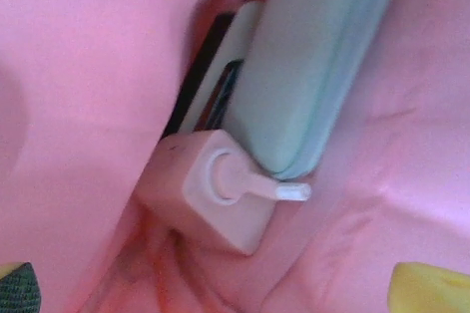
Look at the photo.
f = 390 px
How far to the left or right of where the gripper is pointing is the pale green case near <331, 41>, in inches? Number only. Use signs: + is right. +2.4
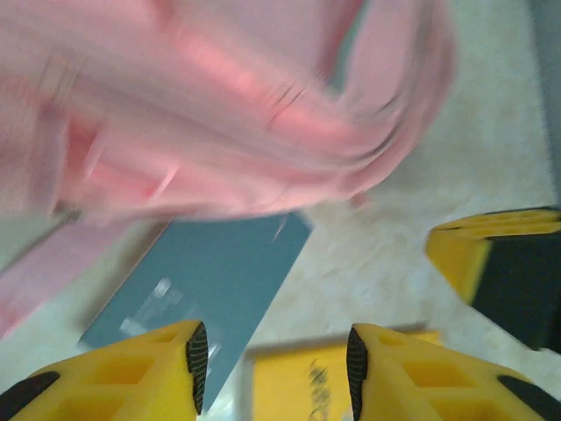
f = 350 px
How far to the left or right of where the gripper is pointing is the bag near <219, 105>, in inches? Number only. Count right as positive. -1.1
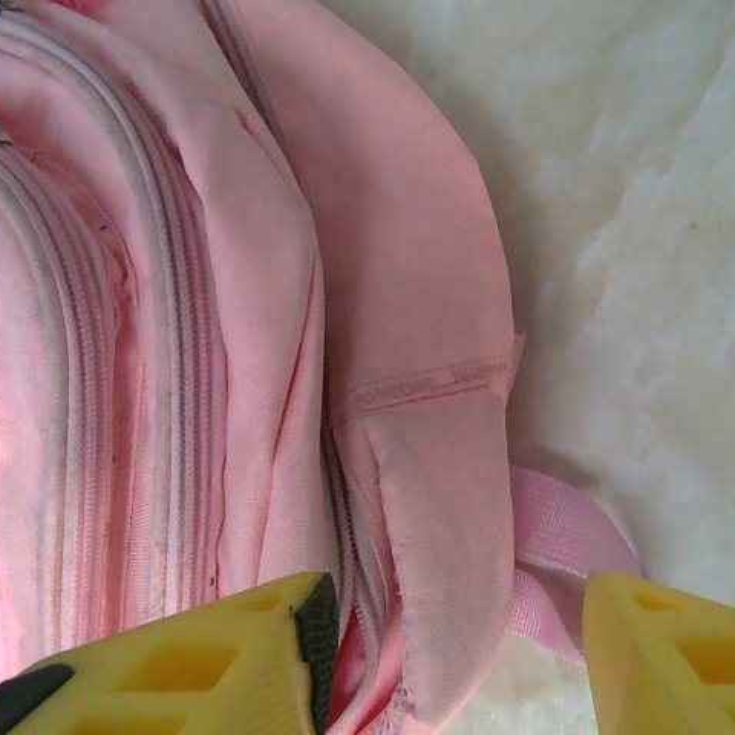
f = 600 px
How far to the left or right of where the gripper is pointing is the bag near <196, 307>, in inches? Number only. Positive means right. -2.5
